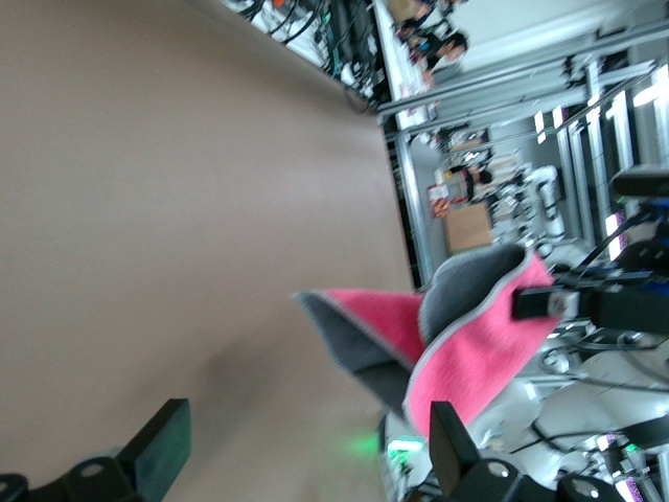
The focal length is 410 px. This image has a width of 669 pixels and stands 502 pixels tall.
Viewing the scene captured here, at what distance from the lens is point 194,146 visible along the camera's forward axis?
0.55 metres

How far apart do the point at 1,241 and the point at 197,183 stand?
0.827ft

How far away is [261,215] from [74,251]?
33.8 cm

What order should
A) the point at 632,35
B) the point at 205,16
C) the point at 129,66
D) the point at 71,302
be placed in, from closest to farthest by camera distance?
1. the point at 71,302
2. the point at 129,66
3. the point at 205,16
4. the point at 632,35

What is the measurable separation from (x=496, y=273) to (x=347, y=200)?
2.812 ft

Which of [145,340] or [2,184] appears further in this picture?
[145,340]

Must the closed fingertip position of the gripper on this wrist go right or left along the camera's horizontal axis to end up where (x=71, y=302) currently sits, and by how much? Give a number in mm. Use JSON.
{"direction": "left", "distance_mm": 225}

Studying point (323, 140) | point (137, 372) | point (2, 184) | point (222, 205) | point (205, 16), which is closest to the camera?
point (2, 184)

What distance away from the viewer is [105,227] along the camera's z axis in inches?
15.71

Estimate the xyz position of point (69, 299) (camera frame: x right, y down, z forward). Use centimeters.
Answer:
(-23.6, 3.9, 35.4)

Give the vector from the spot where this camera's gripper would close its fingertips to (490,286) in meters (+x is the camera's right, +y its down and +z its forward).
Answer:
(0.118, -0.041, 0.121)

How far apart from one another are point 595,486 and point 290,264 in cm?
66.4

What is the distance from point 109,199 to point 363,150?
103.9 cm

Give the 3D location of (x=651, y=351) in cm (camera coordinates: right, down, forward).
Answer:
(44.5, 13.7, 56.9)

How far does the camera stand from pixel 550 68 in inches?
53.22

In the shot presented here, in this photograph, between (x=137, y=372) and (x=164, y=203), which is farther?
(x=164, y=203)

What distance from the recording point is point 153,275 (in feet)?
1.46

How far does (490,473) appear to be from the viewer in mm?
103

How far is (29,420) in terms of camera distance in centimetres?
31.0

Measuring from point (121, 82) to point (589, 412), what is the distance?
81.2cm

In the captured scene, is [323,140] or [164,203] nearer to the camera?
[164,203]

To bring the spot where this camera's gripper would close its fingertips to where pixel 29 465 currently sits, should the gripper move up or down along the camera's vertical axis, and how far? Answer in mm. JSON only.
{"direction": "down", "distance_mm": 97}

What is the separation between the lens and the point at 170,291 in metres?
0.47

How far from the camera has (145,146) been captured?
46.5 cm

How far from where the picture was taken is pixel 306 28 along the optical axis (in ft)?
3.37

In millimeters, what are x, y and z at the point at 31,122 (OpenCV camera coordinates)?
(-266, -115, 349)

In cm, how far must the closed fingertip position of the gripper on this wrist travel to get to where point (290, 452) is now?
54.0
